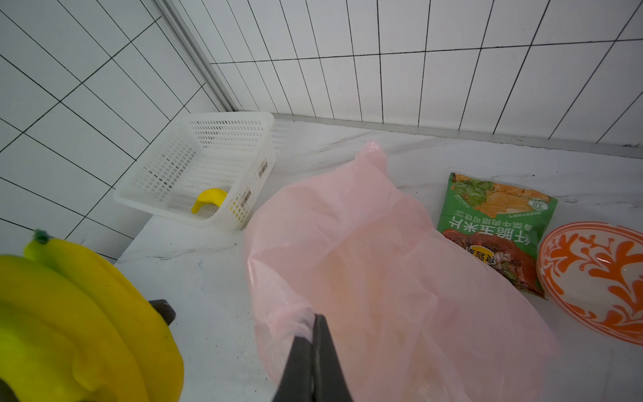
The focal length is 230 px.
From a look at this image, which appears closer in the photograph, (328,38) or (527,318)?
(527,318)

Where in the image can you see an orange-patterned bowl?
(598, 274)

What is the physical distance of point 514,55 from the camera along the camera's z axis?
0.330 m

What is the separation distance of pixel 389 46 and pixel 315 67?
0.551ft

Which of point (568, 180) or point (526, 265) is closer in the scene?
point (526, 265)

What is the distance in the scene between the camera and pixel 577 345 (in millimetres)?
249

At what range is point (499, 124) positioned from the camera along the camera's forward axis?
1.351 ft

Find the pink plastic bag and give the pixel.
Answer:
(383, 278)

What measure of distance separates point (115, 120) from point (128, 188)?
15.4 cm

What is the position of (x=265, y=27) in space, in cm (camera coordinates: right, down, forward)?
(-10.3, -35.1, 49.0)

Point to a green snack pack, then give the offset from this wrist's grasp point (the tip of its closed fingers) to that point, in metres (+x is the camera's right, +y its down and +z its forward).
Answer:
[493,222], offset (0.249, -0.023, 0.213)

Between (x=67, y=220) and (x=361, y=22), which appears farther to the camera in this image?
(x=67, y=220)

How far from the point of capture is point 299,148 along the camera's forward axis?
1.819ft

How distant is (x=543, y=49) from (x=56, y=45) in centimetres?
83.1

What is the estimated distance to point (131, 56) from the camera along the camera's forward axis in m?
0.535

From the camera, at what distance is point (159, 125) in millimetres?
617

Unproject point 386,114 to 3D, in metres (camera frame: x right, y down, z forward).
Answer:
(0.168, -0.183, 0.510)

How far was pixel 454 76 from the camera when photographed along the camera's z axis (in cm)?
38.8

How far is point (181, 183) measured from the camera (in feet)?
2.033

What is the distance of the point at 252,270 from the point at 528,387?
30.9cm
